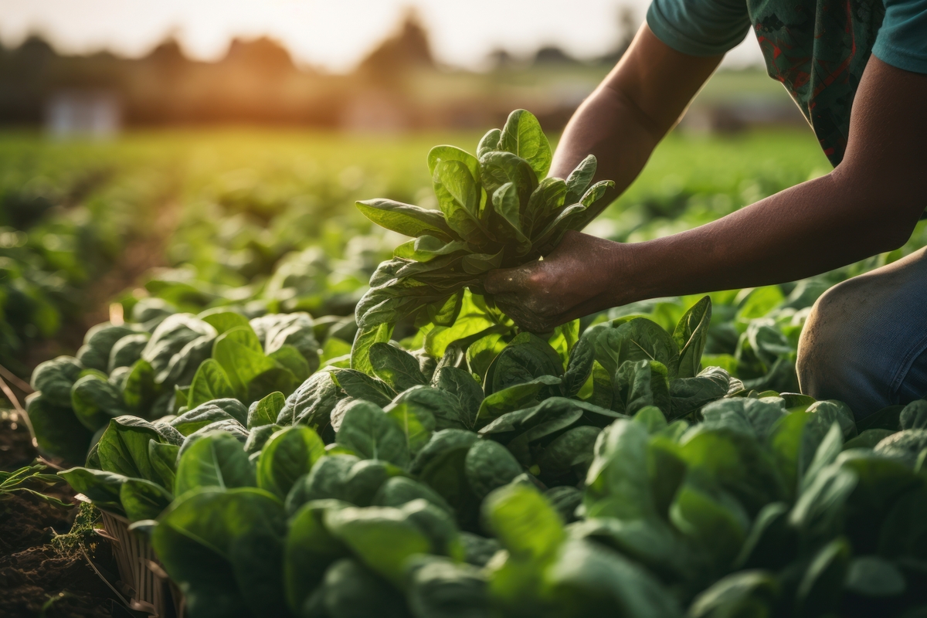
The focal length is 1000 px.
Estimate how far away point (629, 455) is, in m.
0.63
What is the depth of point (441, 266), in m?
0.79
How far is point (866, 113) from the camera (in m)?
0.74
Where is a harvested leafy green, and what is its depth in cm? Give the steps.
Location: (473, 226)
Edge pixels: (351, 357), (593, 157)
Size in pixels = sqrt((593 - 351)^2 + (357 - 157)^2) = 314 px
True size ≈ 25.0 cm
Distance from the camera = focal length * true size / size in pixels = 1000 * 25.0 / 314 = 79.6 cm
